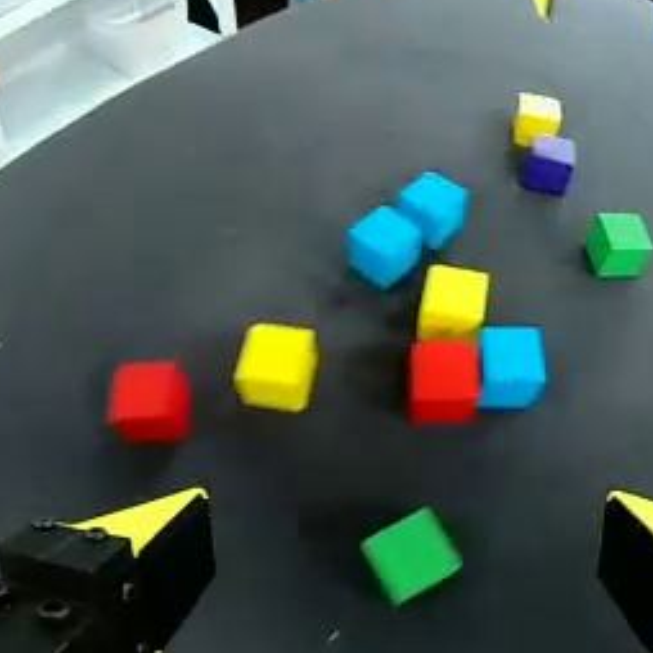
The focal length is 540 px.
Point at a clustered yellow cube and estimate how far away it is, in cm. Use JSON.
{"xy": [456, 299], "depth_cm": 28.1}
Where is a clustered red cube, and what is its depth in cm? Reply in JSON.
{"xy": [446, 379], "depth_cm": 25.4}
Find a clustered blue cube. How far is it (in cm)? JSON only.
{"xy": [515, 363], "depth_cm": 26.0}
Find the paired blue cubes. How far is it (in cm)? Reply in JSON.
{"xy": [386, 245], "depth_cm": 30.0}
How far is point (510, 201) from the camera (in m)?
0.368
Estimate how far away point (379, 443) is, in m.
0.264
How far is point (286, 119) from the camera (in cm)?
41.3
